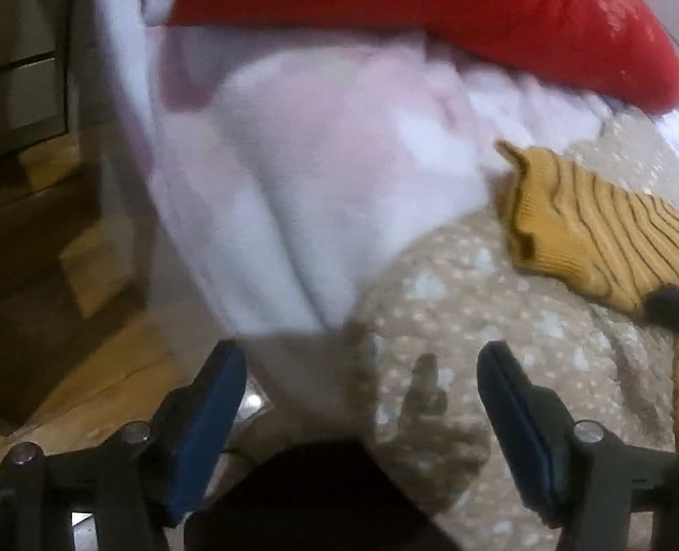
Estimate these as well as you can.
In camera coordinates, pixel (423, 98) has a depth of 9.1 inches.
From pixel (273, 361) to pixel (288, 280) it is 2.9 inches.
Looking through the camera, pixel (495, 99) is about 12.5 inches away.
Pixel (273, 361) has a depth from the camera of 11.1 inches.
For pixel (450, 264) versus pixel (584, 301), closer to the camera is pixel (450, 264).
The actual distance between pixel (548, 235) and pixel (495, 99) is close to 7.1 inches.
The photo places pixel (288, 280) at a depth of 9.4 inches.
